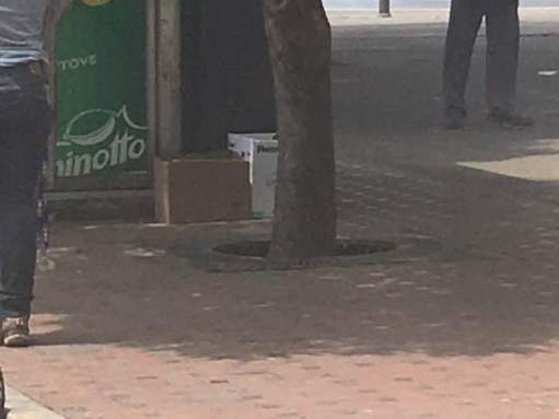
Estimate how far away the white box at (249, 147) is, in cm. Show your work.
Endpoints: (227, 145), (277, 145)
Real size ~ 23.5 cm
Size in the image = 277 - 227 = 50 px
Focal length ~ 2520 px
Depth = focal length * real size / size in the image = 2520 * 23.5 / 50 = 1184.4 cm
